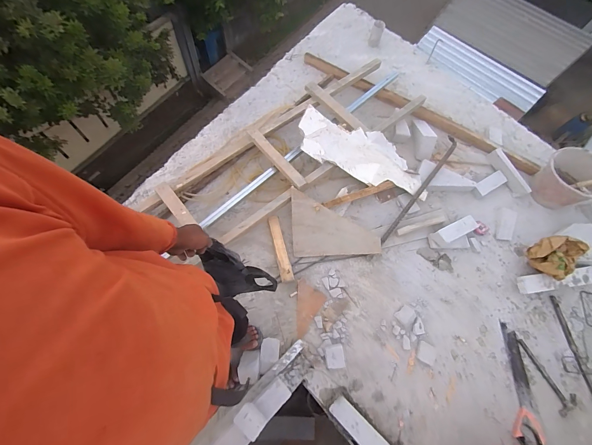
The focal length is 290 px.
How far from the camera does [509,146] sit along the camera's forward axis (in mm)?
1655

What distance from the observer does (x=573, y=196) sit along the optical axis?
1.40 m

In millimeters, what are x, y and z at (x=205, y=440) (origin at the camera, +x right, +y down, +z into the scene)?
(-329, 792, 1065)

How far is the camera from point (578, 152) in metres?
1.41

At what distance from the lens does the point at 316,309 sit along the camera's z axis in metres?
1.28

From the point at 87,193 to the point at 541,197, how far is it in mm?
1853

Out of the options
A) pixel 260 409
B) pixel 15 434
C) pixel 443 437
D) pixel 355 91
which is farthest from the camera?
pixel 355 91

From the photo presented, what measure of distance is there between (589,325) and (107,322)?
1824 mm

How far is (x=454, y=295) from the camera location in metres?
1.34

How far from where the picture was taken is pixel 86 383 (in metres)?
0.17

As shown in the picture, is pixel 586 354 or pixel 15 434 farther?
pixel 586 354

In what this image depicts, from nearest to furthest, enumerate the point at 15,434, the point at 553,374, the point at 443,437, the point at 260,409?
1. the point at 15,434
2. the point at 260,409
3. the point at 443,437
4. the point at 553,374

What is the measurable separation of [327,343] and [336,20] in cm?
197.3

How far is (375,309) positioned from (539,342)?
27.99 inches

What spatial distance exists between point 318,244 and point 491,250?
850 mm

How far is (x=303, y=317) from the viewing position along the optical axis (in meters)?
1.26

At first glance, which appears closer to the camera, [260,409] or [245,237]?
[260,409]

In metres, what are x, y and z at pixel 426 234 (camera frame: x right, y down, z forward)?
(0.629, 0.059, 1.412)

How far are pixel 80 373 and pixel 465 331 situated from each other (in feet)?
4.77

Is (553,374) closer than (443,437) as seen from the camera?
No

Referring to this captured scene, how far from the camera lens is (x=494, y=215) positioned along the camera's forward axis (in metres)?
1.49

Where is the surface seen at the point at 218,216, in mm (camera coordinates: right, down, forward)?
(-359, -30, 1357)

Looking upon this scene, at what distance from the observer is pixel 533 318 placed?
1.30m
